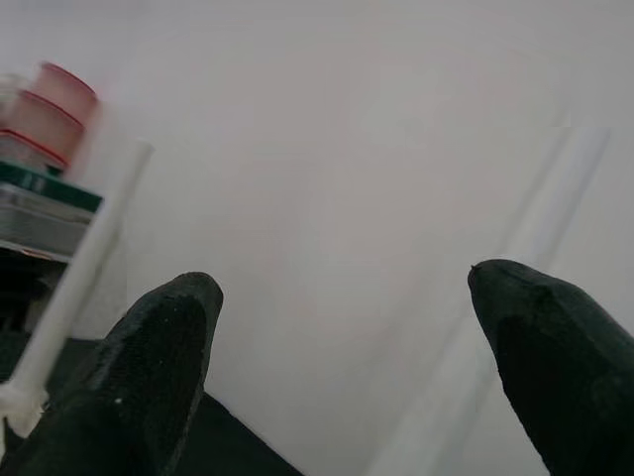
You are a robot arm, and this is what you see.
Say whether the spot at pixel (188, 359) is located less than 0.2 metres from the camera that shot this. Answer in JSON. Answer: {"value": true}
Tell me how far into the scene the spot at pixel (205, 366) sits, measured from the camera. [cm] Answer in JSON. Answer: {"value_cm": 8.9}
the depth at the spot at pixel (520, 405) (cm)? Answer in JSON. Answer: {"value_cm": 7.8}
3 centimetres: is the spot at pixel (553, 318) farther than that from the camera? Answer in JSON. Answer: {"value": true}
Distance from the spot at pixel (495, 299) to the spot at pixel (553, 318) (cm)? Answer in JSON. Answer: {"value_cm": 1.8}
